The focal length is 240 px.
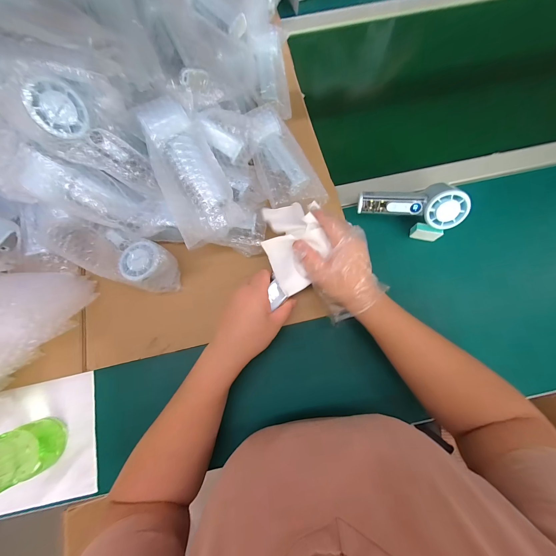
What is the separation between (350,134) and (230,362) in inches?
54.19

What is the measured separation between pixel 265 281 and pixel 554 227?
683 mm

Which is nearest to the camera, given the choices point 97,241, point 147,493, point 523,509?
point 523,509

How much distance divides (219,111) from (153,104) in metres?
0.092

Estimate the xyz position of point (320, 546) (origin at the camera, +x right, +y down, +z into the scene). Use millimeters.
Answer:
(29, 186, 169)

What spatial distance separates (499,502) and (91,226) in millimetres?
529

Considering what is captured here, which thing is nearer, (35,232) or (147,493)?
(147,493)

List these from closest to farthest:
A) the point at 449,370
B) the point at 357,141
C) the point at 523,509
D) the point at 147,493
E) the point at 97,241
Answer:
the point at 523,509
the point at 147,493
the point at 449,370
the point at 97,241
the point at 357,141

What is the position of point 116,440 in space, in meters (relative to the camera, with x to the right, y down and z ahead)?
(-0.249, 0.250, 0.374)

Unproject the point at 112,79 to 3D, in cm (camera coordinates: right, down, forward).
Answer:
(-19.7, -23.7, 29.0)

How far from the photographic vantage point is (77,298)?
0.349 m

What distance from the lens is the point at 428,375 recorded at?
0.981ft

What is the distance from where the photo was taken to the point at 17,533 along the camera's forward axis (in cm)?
101.2

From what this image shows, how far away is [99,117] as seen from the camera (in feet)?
0.983

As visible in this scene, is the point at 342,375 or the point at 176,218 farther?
the point at 342,375

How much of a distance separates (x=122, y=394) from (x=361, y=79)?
1.469 m

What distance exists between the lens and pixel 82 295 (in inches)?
14.09

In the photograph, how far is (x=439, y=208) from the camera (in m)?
0.355

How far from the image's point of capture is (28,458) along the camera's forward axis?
296 mm

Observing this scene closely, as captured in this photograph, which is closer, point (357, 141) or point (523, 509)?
point (523, 509)

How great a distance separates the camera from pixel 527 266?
24.22 inches

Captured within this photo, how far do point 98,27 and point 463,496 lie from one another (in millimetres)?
606

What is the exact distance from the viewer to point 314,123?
134.4 cm
